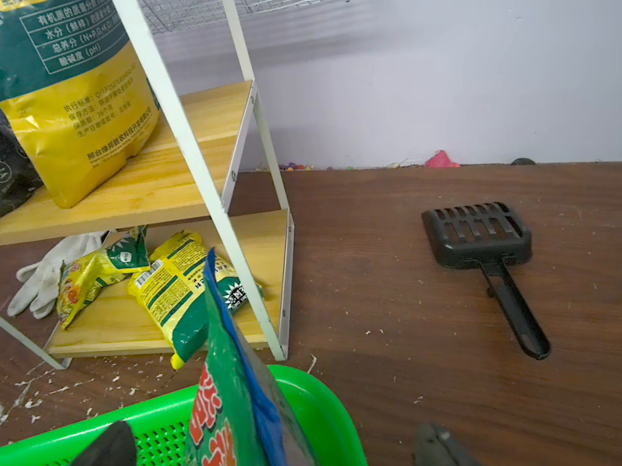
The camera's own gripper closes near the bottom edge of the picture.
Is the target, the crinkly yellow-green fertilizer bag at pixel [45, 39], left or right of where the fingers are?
Left.
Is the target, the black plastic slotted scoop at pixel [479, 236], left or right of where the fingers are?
Right.
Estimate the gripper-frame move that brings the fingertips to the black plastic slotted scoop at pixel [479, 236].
229 mm to the right / 80 mm down / 294 mm forward.
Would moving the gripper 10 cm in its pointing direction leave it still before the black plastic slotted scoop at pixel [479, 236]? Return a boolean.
True
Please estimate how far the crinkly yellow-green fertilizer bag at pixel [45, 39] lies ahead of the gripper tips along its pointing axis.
194 mm.
